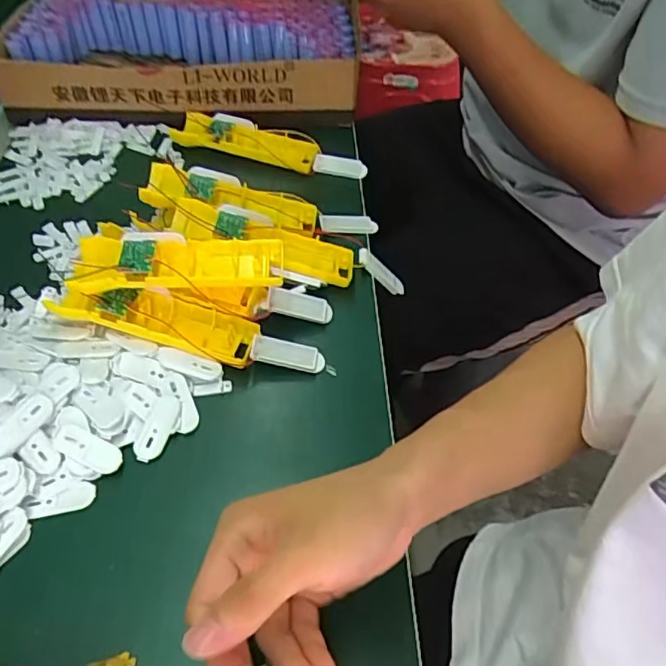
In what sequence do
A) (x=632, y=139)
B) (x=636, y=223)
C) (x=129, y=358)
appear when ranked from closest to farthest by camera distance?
(x=129, y=358)
(x=632, y=139)
(x=636, y=223)

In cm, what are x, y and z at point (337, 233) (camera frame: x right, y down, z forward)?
(0.4, -9.4, 55.6)

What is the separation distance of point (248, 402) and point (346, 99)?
390 mm

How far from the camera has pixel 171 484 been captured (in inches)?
15.75

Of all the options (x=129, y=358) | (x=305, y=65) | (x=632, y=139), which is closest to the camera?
(x=129, y=358)

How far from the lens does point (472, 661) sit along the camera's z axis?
42.9 centimetres

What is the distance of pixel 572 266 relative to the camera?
72.3cm

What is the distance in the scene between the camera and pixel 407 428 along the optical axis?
101.6 centimetres

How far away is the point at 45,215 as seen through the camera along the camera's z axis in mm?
561

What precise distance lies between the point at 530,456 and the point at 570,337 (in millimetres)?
99

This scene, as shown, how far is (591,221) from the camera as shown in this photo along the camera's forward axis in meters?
0.678

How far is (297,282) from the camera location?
49.1cm

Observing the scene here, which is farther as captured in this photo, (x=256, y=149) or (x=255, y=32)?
(x=255, y=32)

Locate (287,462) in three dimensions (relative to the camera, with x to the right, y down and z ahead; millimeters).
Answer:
(-33, 94, 424)

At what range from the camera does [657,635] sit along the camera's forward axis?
30.8cm

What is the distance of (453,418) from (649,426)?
10.3 cm

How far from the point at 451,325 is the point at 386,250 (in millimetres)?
137

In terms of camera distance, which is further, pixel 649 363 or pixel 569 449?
pixel 569 449

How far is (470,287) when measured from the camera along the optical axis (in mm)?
767

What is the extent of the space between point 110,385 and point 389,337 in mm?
443

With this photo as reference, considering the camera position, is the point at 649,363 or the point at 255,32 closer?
the point at 649,363

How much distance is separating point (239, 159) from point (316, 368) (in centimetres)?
28.6

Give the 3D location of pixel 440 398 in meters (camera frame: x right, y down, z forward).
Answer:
(0.184, 0.112, 1.001)
